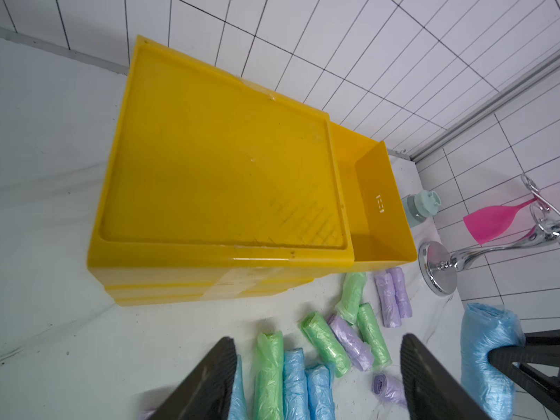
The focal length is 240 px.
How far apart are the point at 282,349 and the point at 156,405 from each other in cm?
16.1

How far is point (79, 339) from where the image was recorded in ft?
0.992

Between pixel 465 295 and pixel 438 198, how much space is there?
0.328m

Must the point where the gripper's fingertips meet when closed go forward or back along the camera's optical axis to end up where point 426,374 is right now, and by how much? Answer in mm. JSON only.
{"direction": "back", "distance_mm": 28}

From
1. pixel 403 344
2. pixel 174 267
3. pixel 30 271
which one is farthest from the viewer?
pixel 30 271

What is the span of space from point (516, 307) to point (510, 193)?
0.289 m

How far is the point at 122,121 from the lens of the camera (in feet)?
0.617

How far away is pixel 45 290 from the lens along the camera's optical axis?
308 mm

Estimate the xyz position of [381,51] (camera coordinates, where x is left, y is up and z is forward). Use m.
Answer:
(-0.222, 0.322, 0.487)

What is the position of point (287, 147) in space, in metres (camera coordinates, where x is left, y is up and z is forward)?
(-0.010, 0.062, 0.251)

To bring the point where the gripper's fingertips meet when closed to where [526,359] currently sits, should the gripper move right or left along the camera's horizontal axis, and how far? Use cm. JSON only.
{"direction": "right", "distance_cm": 19.8}

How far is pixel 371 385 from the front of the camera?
42.5 cm

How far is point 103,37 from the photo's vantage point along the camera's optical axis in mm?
436

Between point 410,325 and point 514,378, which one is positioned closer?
point 514,378

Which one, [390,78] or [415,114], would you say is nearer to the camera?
[390,78]

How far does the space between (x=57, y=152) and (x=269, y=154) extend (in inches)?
12.46

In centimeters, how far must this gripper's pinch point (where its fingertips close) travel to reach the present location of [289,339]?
34.0

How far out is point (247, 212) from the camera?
203 mm

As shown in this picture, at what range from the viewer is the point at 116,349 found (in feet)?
1.020

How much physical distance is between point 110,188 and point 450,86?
0.765 m

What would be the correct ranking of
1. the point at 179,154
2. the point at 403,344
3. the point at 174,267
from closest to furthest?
the point at 403,344 → the point at 174,267 → the point at 179,154

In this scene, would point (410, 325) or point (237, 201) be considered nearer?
point (237, 201)

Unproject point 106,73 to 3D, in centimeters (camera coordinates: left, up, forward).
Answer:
(28.3, 21.2, 43.6)

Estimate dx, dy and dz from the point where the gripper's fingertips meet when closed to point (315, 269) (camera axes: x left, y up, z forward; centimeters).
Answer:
(-2.4, -0.5, 13.8)

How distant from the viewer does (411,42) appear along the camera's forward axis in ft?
1.547

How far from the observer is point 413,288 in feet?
1.872

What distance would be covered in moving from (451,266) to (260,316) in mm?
546
